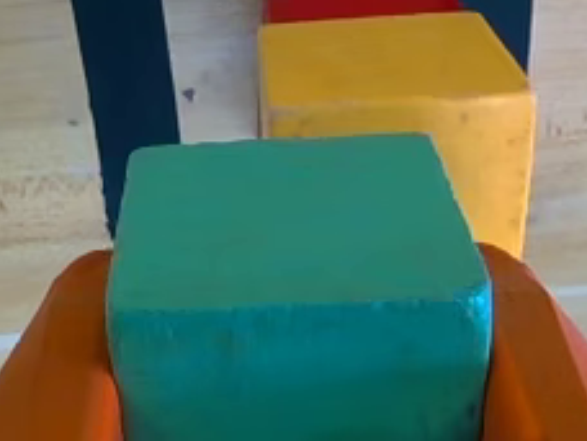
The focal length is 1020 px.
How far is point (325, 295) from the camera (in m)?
0.107
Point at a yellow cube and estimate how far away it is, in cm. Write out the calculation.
Location: (436, 76)
Edges: (263, 132), (534, 132)
Size in pixels = 534 - 263 = 271 px
Physical size ≈ 4.1 cm
Depth = focal length * physical size / size in pixels = 1020 * 4.1 / 271 = 15.4 cm
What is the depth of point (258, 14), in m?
0.226
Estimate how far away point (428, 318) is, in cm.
10.6
